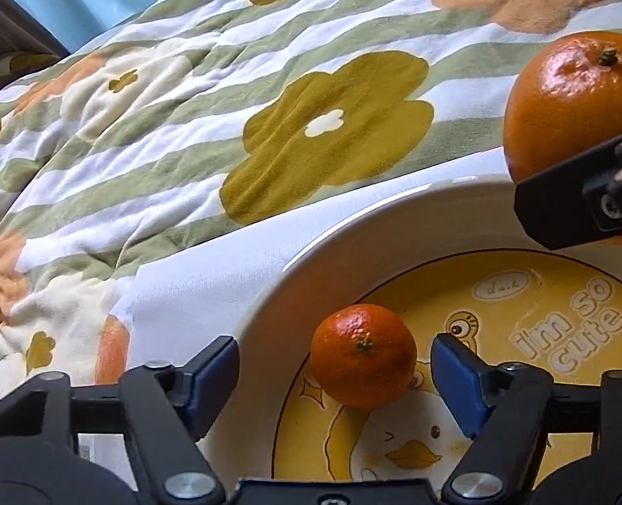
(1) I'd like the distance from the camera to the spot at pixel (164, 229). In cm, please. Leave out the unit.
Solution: 57.4
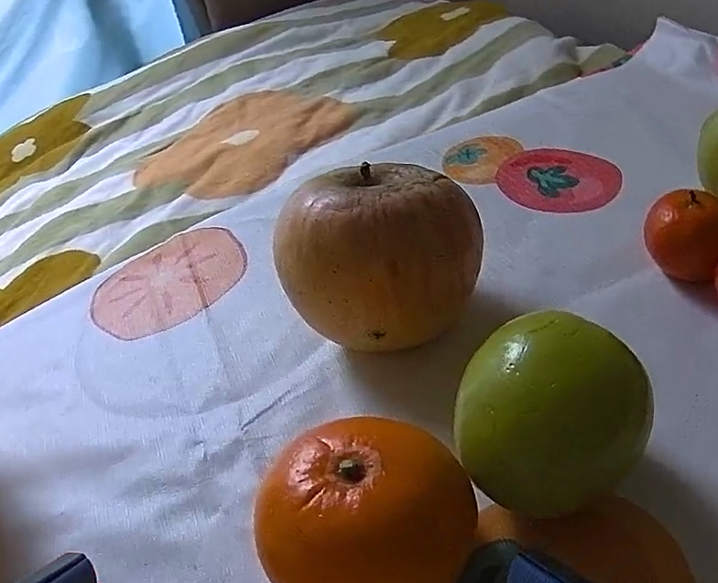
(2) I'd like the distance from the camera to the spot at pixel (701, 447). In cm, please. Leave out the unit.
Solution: 18.9
